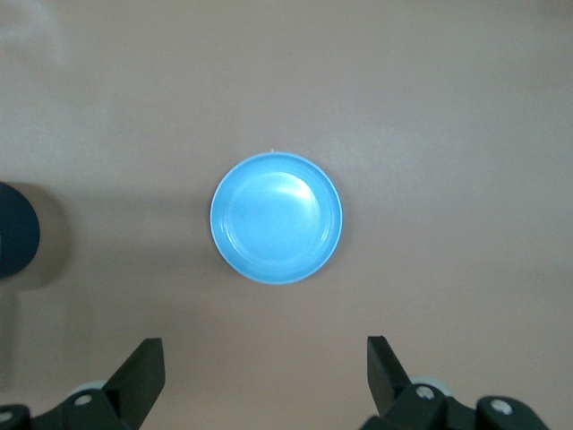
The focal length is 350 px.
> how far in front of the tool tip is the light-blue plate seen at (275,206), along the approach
Looks like 37.2 centimetres.
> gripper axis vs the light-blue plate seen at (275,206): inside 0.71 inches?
nope
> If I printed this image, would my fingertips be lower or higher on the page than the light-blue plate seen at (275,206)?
In the image, the fingertips appear lower than the light-blue plate seen at (275,206).
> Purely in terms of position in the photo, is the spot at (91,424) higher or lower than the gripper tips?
The spot at (91,424) is lower in the photo.
